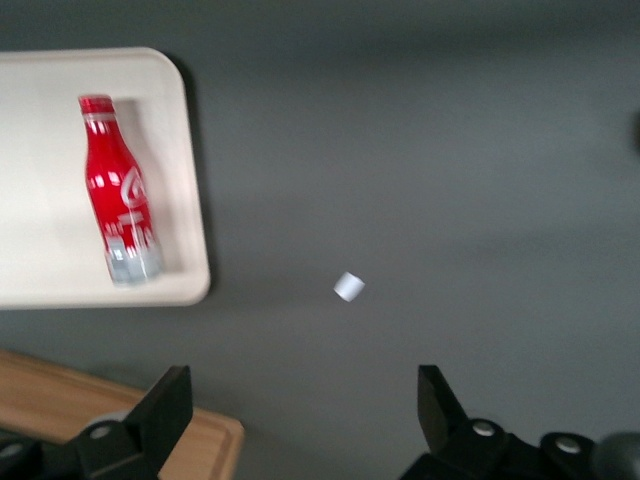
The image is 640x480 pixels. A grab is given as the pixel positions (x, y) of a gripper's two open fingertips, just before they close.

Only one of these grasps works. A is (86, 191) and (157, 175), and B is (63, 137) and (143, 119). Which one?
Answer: A

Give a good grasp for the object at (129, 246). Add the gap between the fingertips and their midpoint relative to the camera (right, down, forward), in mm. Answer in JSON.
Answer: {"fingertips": [[84, 193], [165, 190]], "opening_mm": 85, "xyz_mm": [-203, -49, 389]}

